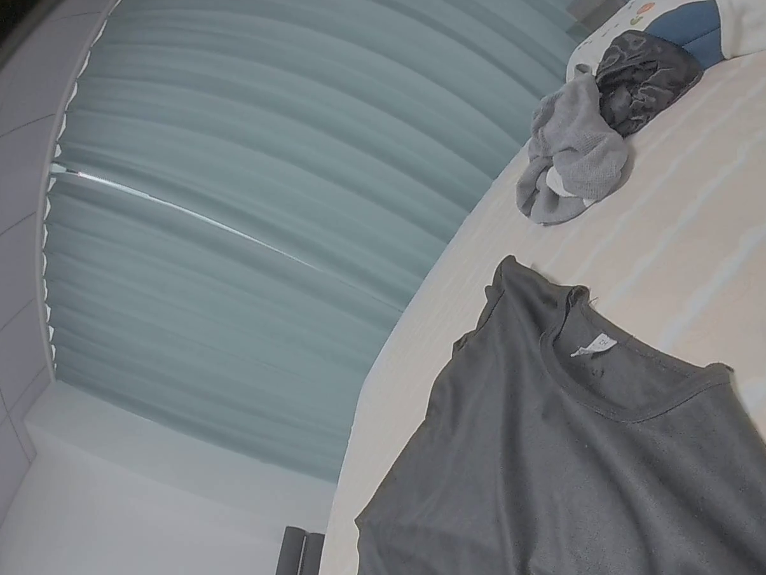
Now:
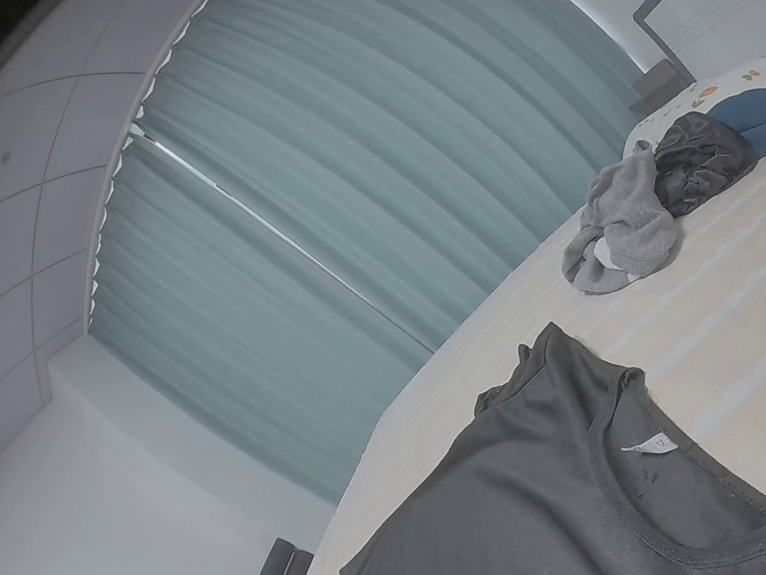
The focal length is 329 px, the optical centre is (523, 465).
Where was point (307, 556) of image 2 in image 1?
[319, 537]
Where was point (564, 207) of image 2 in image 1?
[515, 143]
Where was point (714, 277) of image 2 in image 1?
[667, 192]
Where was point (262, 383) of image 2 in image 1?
[237, 379]
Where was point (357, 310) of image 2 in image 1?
[317, 284]
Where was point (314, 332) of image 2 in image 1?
[279, 316]
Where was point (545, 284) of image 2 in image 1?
[502, 222]
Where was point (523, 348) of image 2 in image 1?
[489, 289]
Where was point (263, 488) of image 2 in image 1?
[262, 482]
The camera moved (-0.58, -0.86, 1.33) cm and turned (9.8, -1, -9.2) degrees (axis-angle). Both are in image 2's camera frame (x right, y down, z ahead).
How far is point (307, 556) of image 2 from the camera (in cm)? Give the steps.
In image 1: (319, 537)
Lens distortion: too large to triangulate
Depth ≈ 212.1 cm
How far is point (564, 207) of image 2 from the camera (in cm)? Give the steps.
In image 1: (515, 143)
Lens distortion: too large to triangulate
Depth ≈ 124.9 cm
